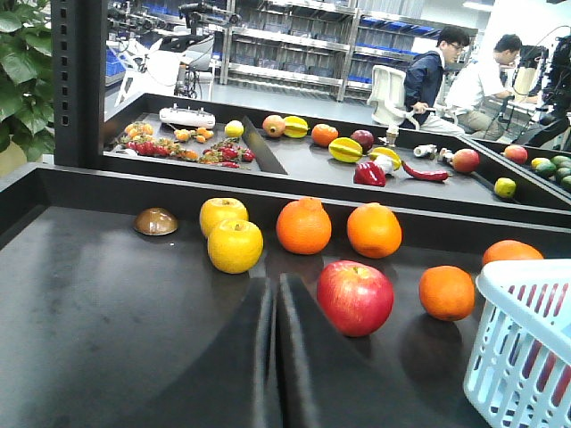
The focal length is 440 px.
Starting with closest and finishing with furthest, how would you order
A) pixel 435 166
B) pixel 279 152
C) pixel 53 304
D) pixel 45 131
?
pixel 53 304 → pixel 279 152 → pixel 435 166 → pixel 45 131

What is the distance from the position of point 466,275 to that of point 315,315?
1.994ft

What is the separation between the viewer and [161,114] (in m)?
1.369

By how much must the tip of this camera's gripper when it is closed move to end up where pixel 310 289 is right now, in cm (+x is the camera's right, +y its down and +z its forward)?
(5.1, 11.0, 54.2)

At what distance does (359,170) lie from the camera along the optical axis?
3.672ft

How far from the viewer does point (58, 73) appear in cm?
73.3

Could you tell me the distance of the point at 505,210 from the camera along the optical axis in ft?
3.205

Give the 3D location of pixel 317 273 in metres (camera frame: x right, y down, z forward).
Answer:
(0.066, 0.124, 0.712)

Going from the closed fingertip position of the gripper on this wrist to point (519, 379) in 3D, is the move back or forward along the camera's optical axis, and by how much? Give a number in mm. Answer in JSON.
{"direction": "forward", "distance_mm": 291}

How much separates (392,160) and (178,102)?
29.57 inches

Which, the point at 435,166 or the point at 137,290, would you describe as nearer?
the point at 137,290

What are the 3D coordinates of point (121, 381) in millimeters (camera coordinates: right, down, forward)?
(-150, 181, 436)

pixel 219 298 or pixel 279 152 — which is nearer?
pixel 219 298

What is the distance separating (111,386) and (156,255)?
264 millimetres

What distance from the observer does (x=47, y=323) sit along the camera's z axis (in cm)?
49.4

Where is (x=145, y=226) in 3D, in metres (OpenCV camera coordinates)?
(-0.213, 0.051, 0.727)

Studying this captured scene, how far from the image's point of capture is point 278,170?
1114 millimetres

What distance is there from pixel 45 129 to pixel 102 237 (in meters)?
1.666

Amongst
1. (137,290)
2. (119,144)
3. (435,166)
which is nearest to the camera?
(137,290)

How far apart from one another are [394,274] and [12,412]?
566mm

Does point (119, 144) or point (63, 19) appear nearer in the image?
point (63, 19)

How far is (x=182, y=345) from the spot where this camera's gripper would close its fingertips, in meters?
0.416

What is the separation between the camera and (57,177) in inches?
29.78

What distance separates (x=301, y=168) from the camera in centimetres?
121.9

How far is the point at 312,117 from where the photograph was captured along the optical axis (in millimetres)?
1594

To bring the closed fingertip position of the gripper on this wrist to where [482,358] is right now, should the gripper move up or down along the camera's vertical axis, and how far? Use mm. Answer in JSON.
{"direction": "down", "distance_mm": 135}

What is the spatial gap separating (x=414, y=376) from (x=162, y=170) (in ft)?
1.943
